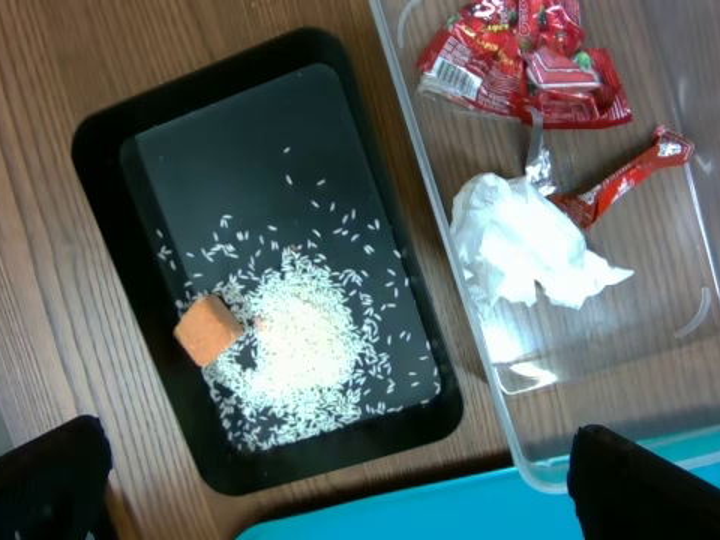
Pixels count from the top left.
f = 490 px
**Question:** Would a 80 mm slot accommodate the black tray at pixel (183,162) widthwise?
**Answer:** No

**Question:** how far is it the red wrapper at pixel (504,32) to the black tray at pixel (183,162)
**Answer:** About 224 mm

**Question:** I'm curious how long the black tray at pixel (183,162) is.
**Answer:** About 276 mm

